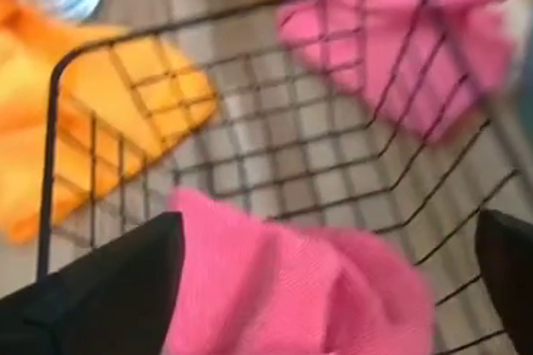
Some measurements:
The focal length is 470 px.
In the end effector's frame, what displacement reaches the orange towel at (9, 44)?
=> You'd move 26.2 cm to the left, 0.0 cm up and 32.3 cm forward.
